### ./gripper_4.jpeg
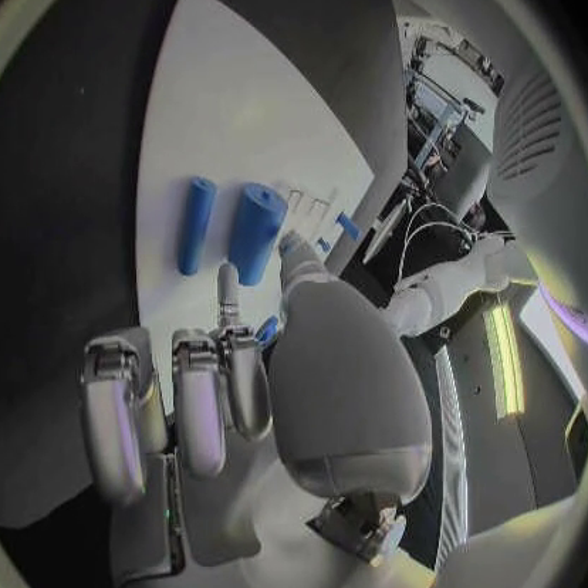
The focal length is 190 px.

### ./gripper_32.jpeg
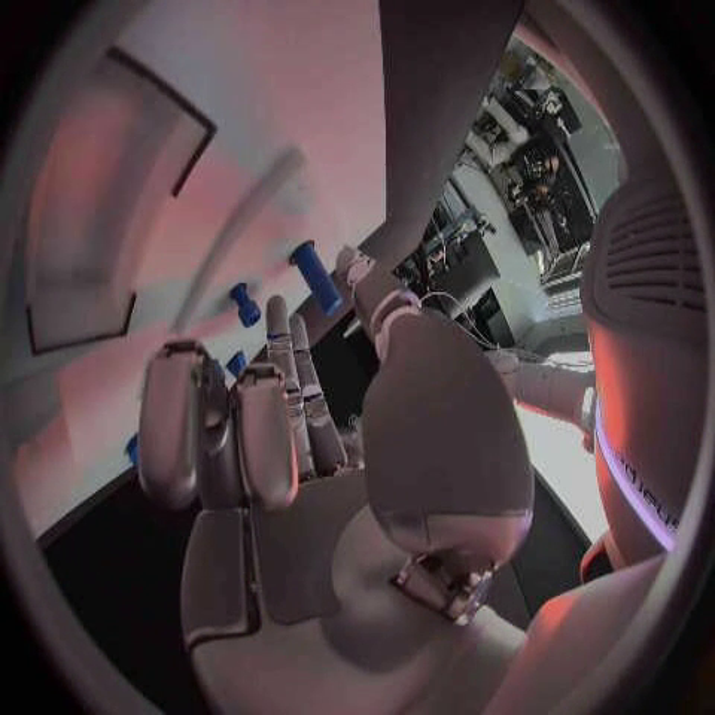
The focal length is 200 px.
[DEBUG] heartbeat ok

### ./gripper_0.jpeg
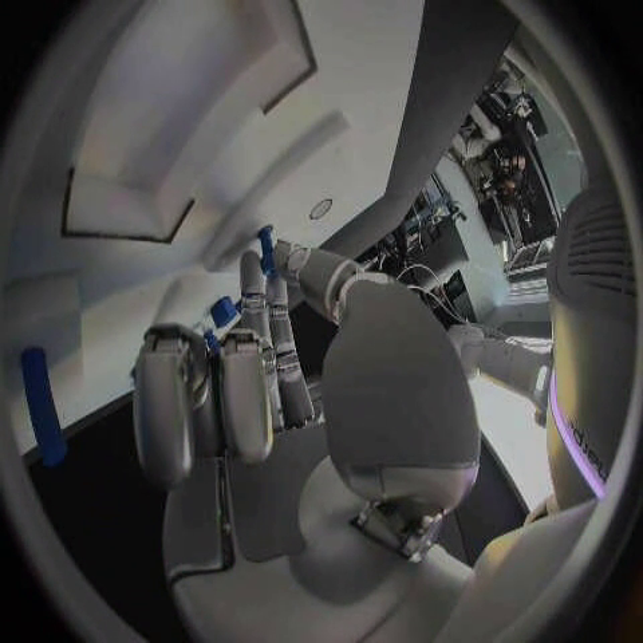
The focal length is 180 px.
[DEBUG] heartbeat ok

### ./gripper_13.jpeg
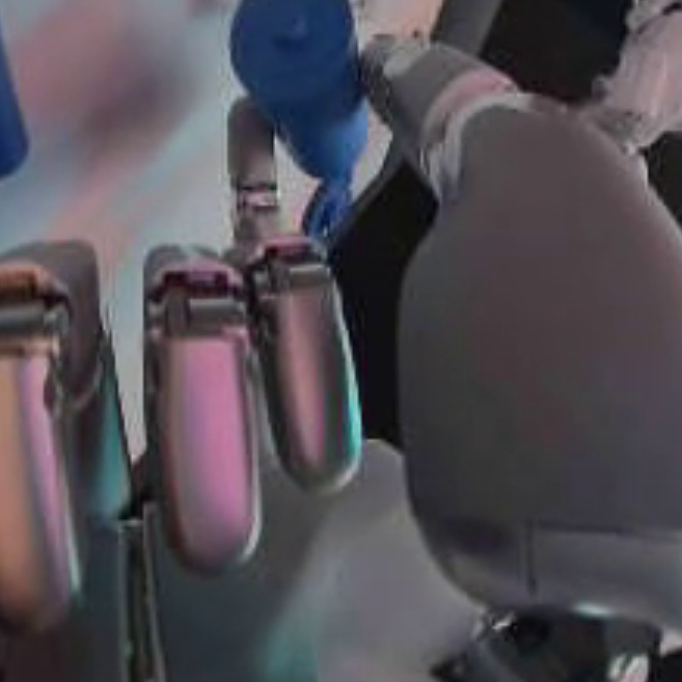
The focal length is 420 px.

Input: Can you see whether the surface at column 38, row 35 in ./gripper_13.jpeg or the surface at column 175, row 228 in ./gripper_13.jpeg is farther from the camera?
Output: the surface at column 175, row 228 in ./gripper_13.jpeg
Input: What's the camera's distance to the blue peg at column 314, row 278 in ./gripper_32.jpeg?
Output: approximately 12.9 cm
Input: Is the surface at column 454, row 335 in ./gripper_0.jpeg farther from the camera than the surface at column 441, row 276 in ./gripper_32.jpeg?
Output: nope
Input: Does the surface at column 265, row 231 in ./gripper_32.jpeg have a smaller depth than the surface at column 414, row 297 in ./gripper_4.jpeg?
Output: yep
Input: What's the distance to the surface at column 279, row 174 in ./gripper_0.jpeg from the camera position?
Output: approximately 8.2 cm
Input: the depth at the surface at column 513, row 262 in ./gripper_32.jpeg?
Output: approximately 235.8 cm
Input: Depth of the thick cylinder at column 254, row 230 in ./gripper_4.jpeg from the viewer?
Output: approximately 12.5 cm
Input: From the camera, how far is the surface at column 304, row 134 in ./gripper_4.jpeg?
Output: approximately 13.7 cm
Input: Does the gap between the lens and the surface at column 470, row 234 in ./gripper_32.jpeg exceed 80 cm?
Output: yep
